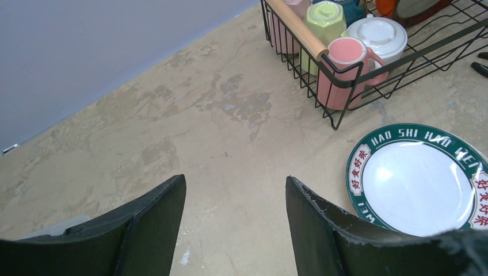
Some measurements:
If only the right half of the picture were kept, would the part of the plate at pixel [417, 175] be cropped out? no
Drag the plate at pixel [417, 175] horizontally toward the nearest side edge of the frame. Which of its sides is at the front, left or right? right
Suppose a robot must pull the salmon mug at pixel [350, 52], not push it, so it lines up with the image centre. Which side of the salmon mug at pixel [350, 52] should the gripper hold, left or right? left
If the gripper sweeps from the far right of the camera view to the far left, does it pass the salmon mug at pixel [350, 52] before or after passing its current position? before
